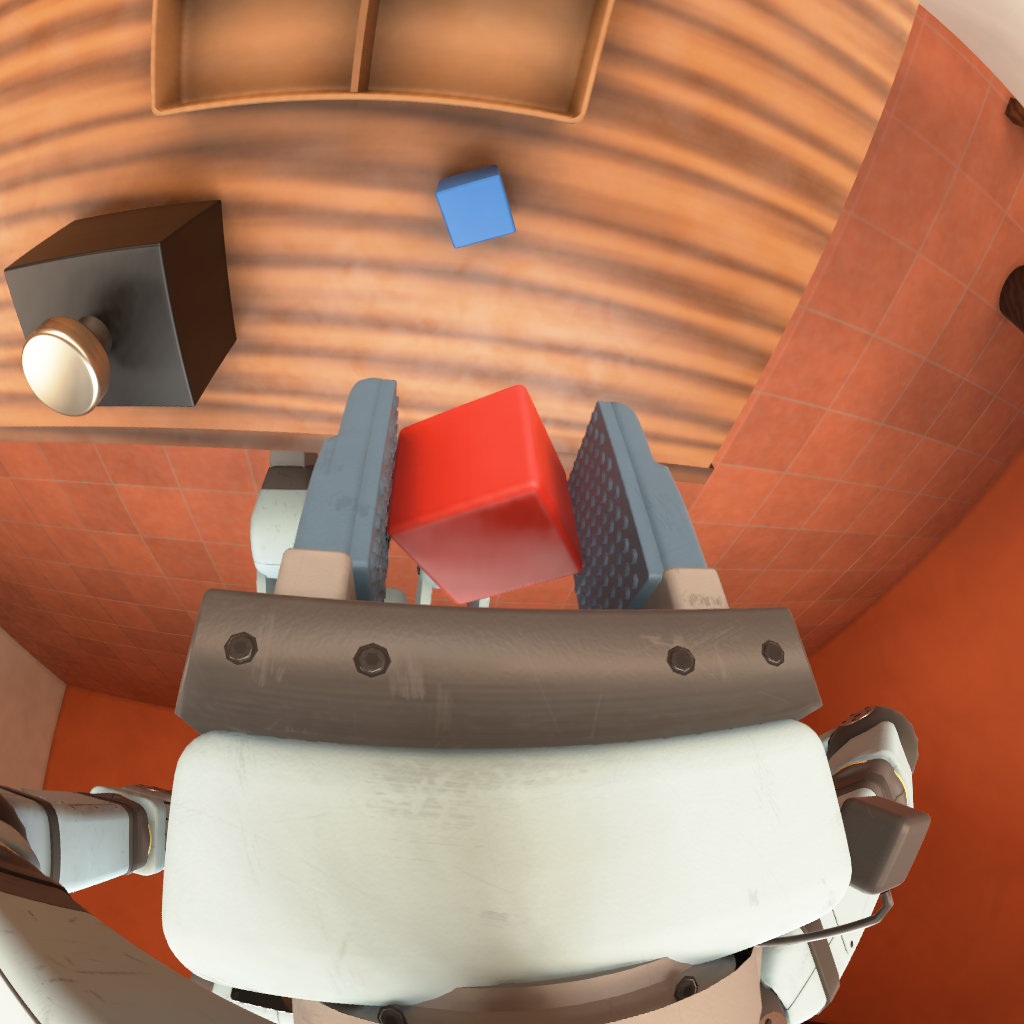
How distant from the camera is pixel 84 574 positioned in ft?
6.554

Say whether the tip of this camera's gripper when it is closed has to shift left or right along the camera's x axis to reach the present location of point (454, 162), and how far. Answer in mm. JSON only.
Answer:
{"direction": "left", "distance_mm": 31}

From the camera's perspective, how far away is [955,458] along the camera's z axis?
5.815ft

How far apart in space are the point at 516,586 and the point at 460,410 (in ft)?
0.148

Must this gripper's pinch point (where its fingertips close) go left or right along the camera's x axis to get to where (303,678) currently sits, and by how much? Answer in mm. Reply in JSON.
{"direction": "left", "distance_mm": 20}

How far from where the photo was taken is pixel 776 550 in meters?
2.202

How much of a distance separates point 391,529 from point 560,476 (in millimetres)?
46

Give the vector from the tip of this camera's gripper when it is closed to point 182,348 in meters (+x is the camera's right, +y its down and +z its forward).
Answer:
(-0.201, -0.086, 0.129)

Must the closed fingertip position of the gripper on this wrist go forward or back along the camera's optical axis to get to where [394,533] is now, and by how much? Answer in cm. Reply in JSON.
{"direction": "back", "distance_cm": 2.6}

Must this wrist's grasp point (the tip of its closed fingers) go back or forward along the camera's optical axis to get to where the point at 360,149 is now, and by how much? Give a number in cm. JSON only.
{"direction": "forward", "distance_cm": 12.4}

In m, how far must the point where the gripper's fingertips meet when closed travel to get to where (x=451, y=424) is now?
0.015

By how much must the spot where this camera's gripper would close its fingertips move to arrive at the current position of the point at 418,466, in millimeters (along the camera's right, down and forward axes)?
(-15, 7, -17)

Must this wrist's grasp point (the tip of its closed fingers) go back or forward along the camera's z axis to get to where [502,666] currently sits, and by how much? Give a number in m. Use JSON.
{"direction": "back", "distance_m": 0.067}

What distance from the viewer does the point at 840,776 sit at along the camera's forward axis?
29.3 cm

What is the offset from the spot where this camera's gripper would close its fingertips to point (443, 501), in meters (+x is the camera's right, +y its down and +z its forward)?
(-0.008, 0.015, -0.028)

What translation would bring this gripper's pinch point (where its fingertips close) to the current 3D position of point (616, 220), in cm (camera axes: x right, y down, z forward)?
(7.9, -18.6, 17.6)

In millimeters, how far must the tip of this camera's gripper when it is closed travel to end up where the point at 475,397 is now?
301

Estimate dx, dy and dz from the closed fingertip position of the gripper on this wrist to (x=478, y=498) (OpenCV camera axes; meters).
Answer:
(0.000, 0.014, -0.031)

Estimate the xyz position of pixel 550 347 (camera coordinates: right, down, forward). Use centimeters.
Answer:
(3.1, -13.1, 38.6)

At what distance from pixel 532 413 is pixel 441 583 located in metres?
0.046
